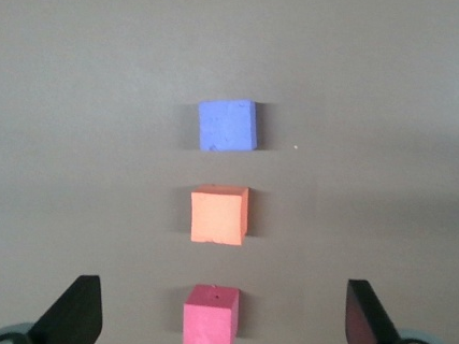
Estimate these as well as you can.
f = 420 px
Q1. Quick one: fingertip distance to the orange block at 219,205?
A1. 33.0 cm

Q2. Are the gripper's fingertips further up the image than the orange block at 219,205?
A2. no

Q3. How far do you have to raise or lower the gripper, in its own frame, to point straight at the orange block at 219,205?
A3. 3.8 cm down

